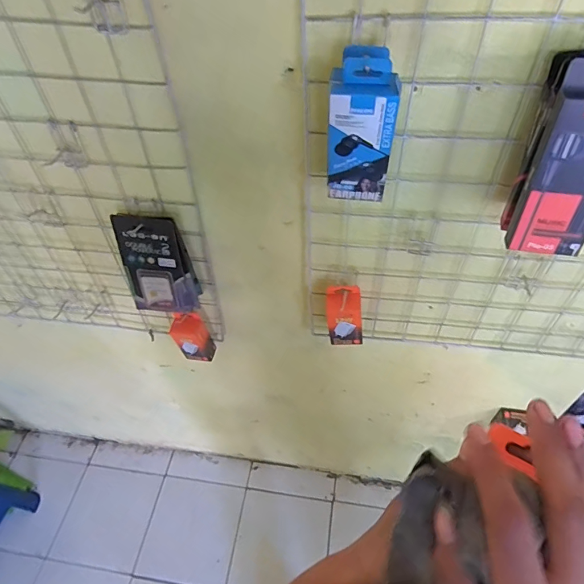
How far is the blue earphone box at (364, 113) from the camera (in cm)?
44.4
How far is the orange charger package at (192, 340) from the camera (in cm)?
82.1
